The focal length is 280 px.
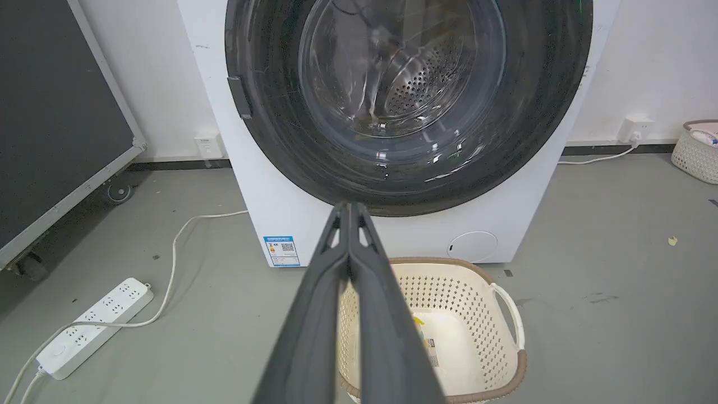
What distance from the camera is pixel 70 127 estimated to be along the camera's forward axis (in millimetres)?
781

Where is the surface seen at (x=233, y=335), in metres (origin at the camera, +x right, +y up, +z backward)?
(-0.269, -0.307, -0.592)

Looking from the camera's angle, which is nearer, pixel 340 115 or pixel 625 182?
pixel 340 115

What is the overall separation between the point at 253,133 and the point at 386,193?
244 mm

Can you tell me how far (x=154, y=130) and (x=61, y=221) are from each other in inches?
18.48

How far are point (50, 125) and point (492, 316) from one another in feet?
3.939

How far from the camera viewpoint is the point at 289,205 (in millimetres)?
564

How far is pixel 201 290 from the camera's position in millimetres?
692

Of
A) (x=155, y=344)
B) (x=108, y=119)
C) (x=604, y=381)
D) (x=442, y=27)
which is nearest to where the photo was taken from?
(x=442, y=27)

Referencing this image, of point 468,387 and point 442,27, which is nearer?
point 442,27

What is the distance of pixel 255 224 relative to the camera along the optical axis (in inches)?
23.53

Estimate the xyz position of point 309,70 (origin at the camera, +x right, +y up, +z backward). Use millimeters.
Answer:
(-73, 196, -426)

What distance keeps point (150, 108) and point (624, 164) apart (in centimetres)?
183.1

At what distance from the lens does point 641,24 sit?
78.4 cm

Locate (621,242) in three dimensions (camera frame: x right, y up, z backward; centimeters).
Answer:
(73.7, -12.9, -72.6)

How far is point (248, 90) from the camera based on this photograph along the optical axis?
395mm

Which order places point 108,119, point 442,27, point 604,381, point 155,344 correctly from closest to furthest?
1. point 442,27
2. point 604,381
3. point 155,344
4. point 108,119

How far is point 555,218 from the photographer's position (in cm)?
81.6

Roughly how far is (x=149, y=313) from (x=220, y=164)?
2.213 ft

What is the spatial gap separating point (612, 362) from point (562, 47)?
0.588 metres

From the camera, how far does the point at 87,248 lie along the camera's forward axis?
0.842 m

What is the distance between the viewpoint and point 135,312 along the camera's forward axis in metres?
0.648

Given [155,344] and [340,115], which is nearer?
[340,115]
